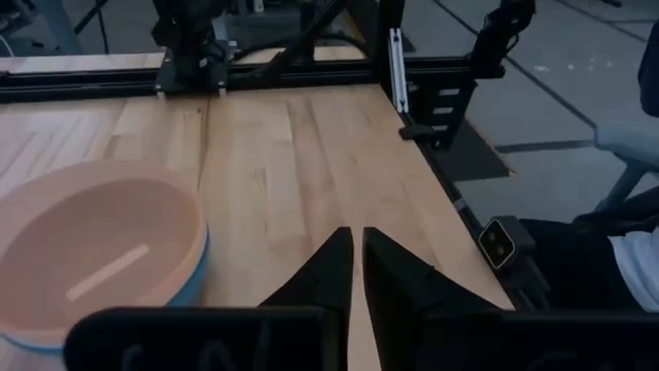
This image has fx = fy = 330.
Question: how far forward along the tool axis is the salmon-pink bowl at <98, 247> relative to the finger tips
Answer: around 0.195 m

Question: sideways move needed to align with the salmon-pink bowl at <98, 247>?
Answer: 0.246 m left

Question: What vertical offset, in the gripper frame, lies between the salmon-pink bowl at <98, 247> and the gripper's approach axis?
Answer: 0.114 m down

